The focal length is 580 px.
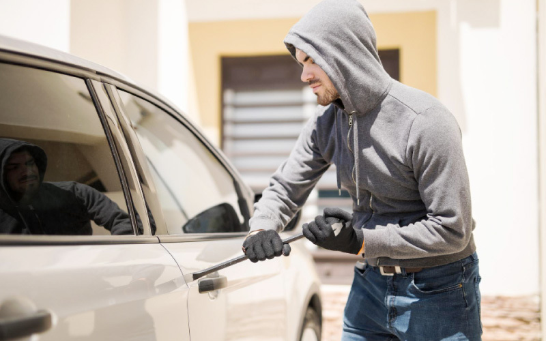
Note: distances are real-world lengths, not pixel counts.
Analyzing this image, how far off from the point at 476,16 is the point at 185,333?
5.59 metres

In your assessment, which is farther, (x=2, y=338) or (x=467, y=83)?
(x=467, y=83)

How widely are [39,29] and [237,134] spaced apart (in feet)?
10.7

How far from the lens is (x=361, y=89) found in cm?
201

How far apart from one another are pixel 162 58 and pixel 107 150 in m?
5.00

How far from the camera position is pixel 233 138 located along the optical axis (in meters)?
7.28

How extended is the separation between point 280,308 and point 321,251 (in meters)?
4.47

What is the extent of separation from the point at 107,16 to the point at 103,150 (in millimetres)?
4440

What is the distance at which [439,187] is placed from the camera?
5.90 feet

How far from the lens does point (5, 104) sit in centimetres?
164

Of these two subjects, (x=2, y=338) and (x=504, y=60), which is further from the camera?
(x=504, y=60)

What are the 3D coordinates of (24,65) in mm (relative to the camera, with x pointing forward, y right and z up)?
(1488, -643, 271)

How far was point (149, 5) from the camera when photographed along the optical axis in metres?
6.38

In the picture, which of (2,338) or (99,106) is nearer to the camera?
(2,338)

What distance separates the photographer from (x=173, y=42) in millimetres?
6672

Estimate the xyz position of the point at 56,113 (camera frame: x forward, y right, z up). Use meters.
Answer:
(1.72, -0.65, 0.17)

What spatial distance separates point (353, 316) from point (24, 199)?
4.00 ft

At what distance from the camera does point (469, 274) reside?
6.41 feet

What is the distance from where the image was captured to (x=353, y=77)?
6.68ft

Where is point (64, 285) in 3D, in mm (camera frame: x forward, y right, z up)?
(1269, -460, -253)

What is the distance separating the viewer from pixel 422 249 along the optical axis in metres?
1.81

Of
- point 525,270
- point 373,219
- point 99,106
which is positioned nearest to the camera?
point 99,106

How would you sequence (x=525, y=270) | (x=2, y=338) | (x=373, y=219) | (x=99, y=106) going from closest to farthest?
1. (x=2, y=338)
2. (x=99, y=106)
3. (x=373, y=219)
4. (x=525, y=270)
